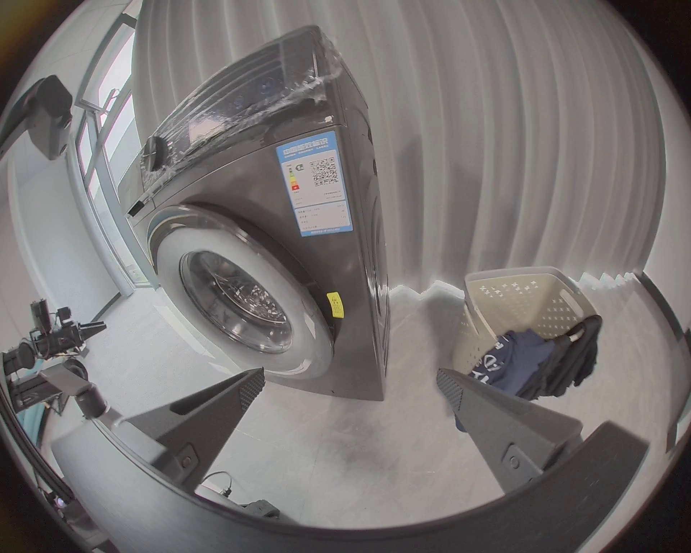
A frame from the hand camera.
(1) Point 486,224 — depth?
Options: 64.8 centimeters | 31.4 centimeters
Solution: 64.8 centimeters
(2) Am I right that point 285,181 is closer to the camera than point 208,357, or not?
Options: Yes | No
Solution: Yes
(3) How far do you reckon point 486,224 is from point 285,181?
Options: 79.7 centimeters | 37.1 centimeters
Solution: 79.7 centimeters
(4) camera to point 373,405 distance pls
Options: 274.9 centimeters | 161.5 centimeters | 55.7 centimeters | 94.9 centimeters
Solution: 55.7 centimeters
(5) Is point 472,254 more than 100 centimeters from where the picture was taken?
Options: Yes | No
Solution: No
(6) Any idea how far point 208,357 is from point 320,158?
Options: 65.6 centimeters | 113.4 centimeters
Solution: 113.4 centimeters
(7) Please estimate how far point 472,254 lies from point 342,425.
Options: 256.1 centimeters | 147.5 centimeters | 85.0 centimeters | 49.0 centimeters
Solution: 85.0 centimeters
